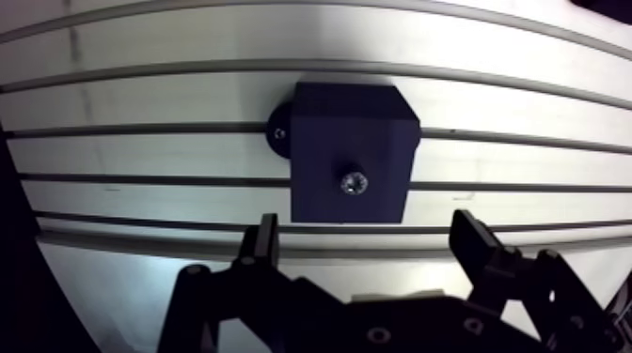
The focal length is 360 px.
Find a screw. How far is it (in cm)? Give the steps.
Location: (354, 183)
Opposite edges: (340, 183), (368, 183)
Apparent size = 368 - 340 = 28 px
Physical size ≈ 1.6 cm
Depth = focal length · physical size / apparent size = 360 · 1.6 / 28 = 20.6 cm
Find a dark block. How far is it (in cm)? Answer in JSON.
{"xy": [356, 131], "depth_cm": 20.2}
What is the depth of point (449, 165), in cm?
29.0
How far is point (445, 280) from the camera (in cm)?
35.5
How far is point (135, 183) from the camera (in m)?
0.31
